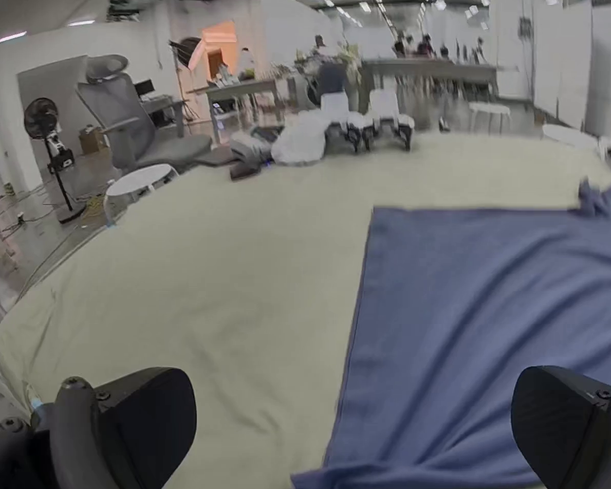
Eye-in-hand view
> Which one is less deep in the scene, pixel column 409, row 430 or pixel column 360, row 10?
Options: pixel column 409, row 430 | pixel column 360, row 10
pixel column 409, row 430
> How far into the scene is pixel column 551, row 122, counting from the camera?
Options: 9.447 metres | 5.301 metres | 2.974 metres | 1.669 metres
2.974 metres
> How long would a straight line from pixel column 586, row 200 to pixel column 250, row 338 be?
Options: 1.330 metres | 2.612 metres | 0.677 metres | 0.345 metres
0.677 metres
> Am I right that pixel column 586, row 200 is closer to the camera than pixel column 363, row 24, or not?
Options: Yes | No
Yes
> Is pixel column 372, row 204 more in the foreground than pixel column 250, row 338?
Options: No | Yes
No
